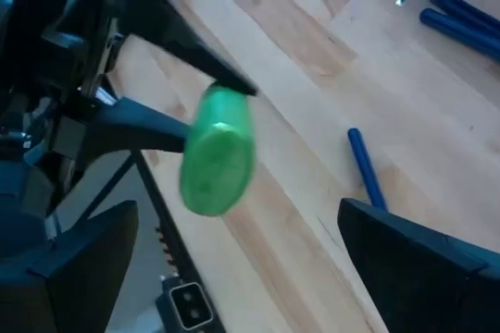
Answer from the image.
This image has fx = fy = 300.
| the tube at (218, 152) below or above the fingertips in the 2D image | Above. |
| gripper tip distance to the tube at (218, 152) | 2.6 cm. |
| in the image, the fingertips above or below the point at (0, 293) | Above. |
